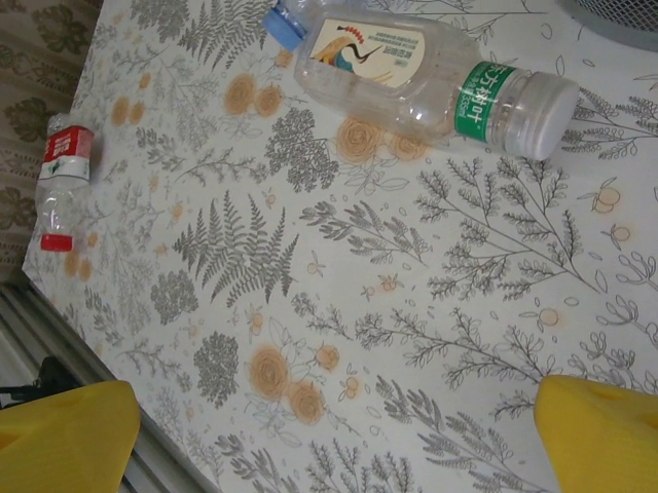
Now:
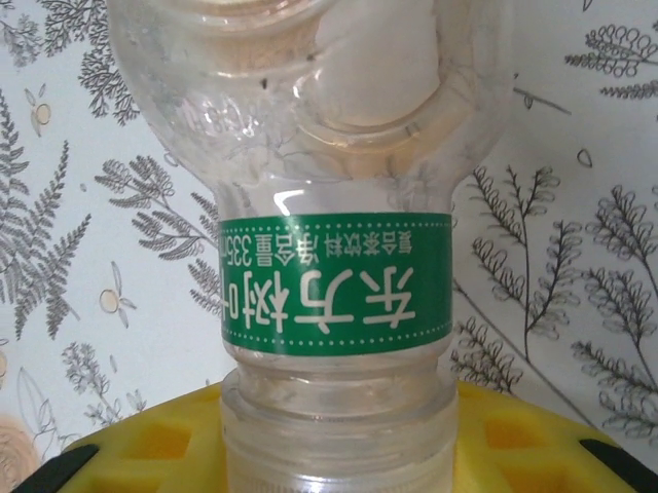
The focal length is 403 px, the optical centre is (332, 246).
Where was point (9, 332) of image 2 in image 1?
[262, 302]
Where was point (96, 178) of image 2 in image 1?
[299, 217]
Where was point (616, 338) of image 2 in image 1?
[516, 207]
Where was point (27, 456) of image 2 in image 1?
[277, 361]
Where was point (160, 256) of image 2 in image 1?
[334, 239]
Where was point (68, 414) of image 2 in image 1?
[297, 330]
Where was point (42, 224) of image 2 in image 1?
[275, 245]
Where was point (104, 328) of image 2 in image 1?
[311, 281]
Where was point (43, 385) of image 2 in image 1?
[282, 321]
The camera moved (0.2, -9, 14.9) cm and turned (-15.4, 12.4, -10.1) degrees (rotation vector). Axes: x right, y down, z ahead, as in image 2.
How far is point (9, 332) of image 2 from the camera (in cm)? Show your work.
In image 1: (262, 302)
Lens distortion: small
Corrected for the turn = (262, 302) rotated by (15.4, -12.4, 10.1) degrees = (167, 171)
Parallax in y = 171 - 332 = -161 px
Pixels from centre = 171 - 246 = -75 px
Depth = (focal length * move down - pixels from centre * move ahead) / parallax = (403 * (-9) - (-75) * 14.9) / (-161) = (-3627 - (-1117.5)) / (-161) = -2509.5 / (-161) = 15.6 cm
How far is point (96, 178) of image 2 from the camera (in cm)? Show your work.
In image 1: (299, 217)
Lens distortion: small
Corrected for the turn = (299, 217) rotated by (15.4, -12.4, 10.1) degrees = (220, 85)
Parallax in x = 220 - 96 = 124 px
Pixels from centre = 220 - 332 = -112 px
Depth = (focal length * move right - pixels from centre * move ahead) / parallax = (403 * 0.2 - (-112) * 14.9) / 124 = (80.6 - (-1668.8)) / 124 = 1749.4 / 124 = 14.1 cm
